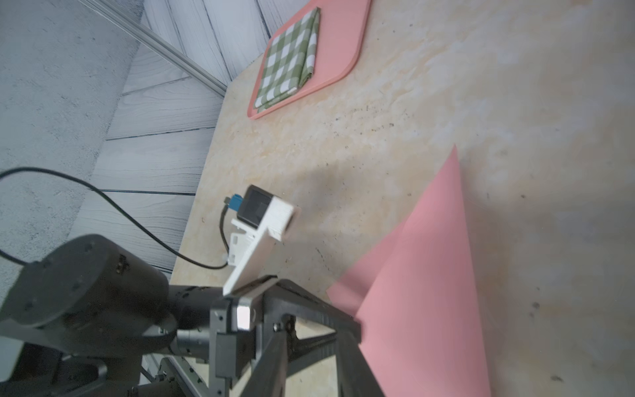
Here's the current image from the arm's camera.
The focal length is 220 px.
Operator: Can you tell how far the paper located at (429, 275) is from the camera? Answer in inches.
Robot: 6.7
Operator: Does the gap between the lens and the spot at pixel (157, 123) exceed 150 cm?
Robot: No.
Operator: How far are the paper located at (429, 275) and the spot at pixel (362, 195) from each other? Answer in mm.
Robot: 108
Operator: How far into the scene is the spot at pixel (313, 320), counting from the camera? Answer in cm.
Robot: 17.2
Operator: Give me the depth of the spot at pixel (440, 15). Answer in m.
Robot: 0.248
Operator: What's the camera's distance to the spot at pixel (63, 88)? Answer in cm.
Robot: 52.3
